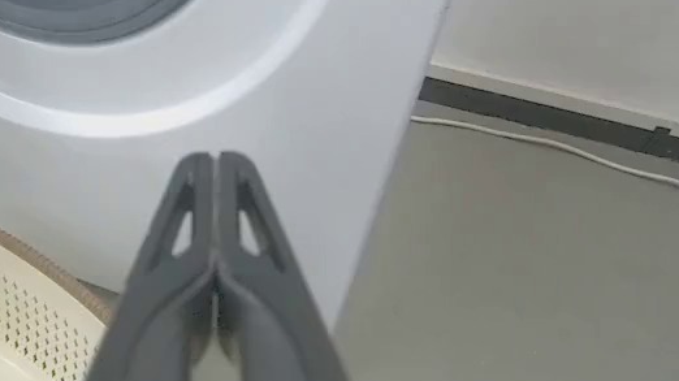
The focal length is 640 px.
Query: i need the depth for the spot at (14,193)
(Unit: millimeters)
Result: 570
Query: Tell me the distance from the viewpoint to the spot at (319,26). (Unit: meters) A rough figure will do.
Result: 0.40
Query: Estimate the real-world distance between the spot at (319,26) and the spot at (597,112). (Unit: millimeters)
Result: 718
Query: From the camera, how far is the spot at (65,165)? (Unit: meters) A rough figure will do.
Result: 0.53
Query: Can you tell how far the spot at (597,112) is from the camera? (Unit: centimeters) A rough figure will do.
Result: 101
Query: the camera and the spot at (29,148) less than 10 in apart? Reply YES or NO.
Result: NO.
